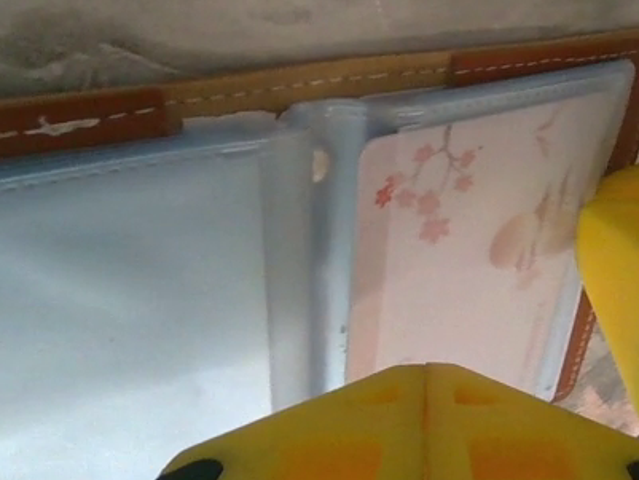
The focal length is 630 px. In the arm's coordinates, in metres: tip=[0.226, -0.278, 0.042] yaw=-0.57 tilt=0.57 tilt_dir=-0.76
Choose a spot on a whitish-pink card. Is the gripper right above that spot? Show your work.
Whitish-pink card: pixel (482, 243)
Spot straight below the gripper: (360, 313)
Error right in the picture ≈ 0.027 m
Error up in the picture ≈ 0.004 m
Picture right, in the arm's axes = (cos(yaw), sin(yaw)) = (cos(-0.57), sin(-0.57)) = (0.842, -0.540)
Picture up, in the arm's axes = (-sin(yaw), cos(yaw)) = (0.540, 0.842)
Move = error right × picture right + error up × picture up = 0.027 × (0.842, -0.540) + 0.004 × (0.540, 0.842) = (0.025, -0.011) m
Goal = tip + move = (0.226, -0.278) + (0.025, -0.011) = (0.251, -0.289) m
Distance to move = √(0.025² + (-0.011)²) = 0.027 m
Lined up (within 0.02 m)? 0.027 ≥ 0.02, so no
